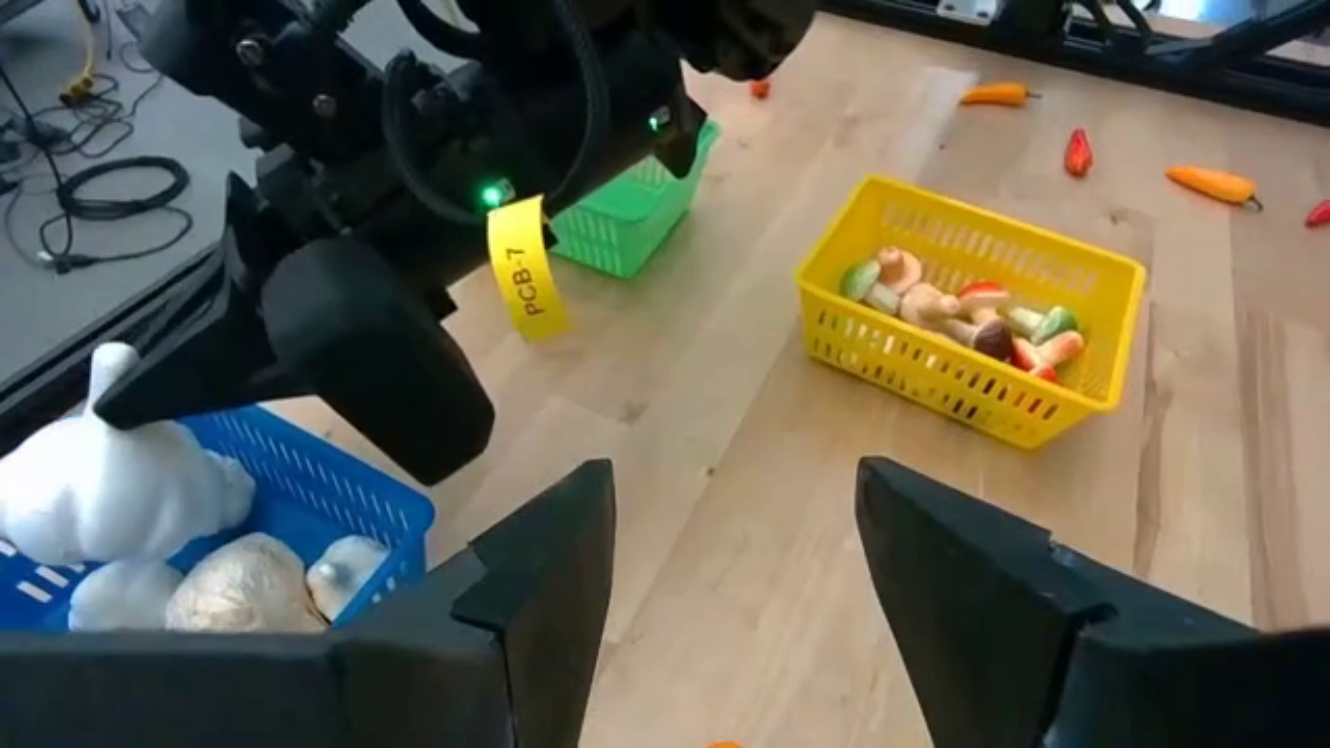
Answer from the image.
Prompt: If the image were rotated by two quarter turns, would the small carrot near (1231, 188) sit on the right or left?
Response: left

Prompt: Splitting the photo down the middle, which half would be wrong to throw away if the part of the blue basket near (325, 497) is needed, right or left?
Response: left

